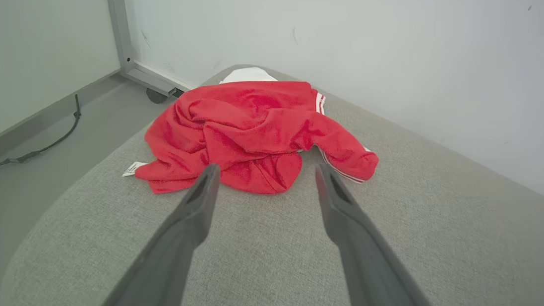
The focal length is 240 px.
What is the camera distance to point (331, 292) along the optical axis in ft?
0.732

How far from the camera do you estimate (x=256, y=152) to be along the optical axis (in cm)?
26.8

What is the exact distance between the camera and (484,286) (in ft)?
0.839

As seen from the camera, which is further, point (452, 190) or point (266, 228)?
point (452, 190)

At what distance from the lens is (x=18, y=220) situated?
49.3 cm

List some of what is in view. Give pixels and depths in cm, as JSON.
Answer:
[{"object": "garment", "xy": [251, 132], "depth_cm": 25.7}]

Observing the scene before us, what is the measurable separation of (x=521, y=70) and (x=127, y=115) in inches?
39.00

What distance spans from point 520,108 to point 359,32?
1.230ft

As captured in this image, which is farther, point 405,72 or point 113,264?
point 405,72

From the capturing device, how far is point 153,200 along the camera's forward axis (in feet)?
0.801

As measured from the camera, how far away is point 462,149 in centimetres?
59.3

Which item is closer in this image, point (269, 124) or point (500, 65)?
point (269, 124)

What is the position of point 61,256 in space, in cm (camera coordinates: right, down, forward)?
(-18.4, 9.1, 20.0)

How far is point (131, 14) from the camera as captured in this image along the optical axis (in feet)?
2.197

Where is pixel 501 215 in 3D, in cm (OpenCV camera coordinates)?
(32.1, 8.8, 33.5)

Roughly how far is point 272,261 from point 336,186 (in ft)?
0.542

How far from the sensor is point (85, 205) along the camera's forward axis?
0.760 ft

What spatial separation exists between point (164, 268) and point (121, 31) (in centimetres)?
83.6
